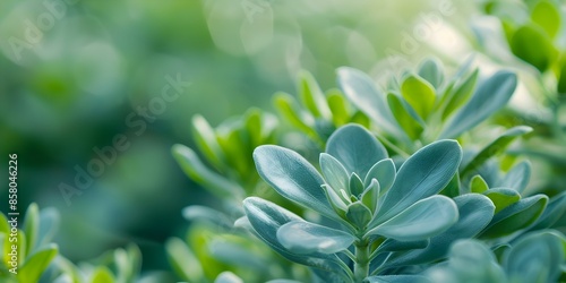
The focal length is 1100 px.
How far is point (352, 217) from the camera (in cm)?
38.7
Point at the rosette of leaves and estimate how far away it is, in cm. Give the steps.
Pixel: (426, 102)
Edges: (353, 104), (509, 97)
Apparent size = sqrt((509 - 353)^2 + (104 - 97)^2) = 156 px
Actual size ≈ 6.5 cm
Depth = focal length * actual size / apparent size = 1100 * 6.5 / 156 = 45.8 cm
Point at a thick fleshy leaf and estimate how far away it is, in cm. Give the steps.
Pixel: (460, 230)
Edges: (392, 266), (490, 202)
Apparent size = sqrt((490 - 392)^2 + (266 - 202)^2) = 117 px
Actual size ≈ 4.1 cm
Depth = focal length * actual size / apparent size = 1100 * 4.1 / 117 = 38.5 cm
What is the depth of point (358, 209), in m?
0.384
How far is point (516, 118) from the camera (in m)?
0.530
